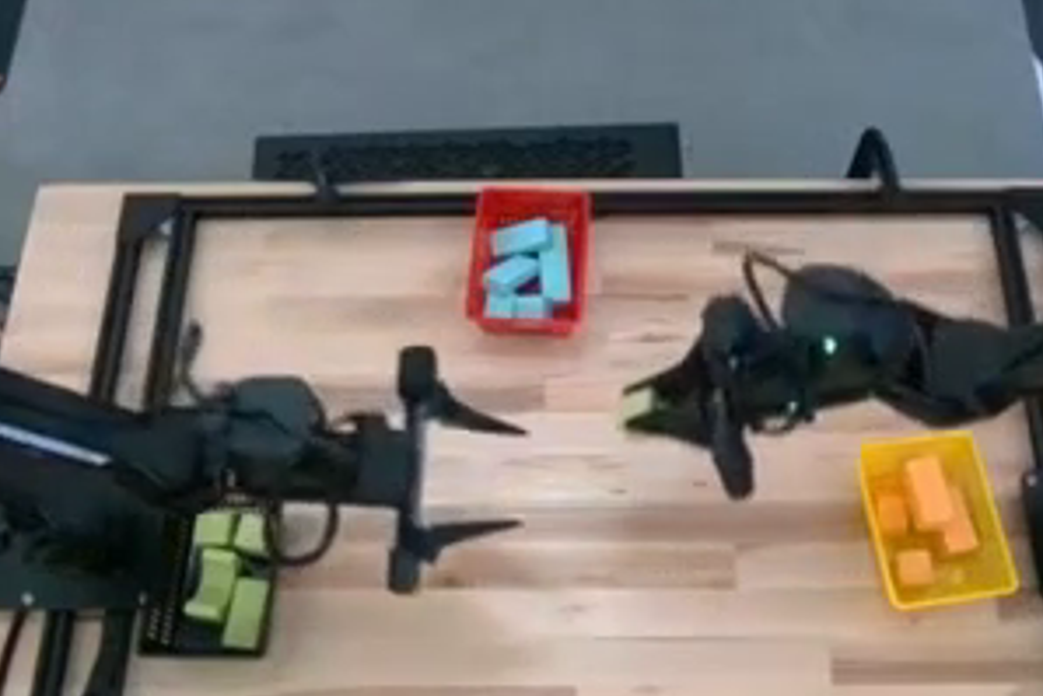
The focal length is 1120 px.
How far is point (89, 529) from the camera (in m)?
0.902
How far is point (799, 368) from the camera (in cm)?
85.0
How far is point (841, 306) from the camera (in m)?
0.779
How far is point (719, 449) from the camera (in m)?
0.813
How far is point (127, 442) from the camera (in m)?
0.786
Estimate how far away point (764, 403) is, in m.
0.863
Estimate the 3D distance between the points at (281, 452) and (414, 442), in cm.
11.3
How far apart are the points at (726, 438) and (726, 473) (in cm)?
2.8
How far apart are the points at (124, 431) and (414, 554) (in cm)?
22.2
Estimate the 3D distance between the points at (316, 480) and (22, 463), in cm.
24.0
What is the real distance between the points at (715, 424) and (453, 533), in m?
0.211
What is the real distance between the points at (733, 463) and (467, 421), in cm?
20.2
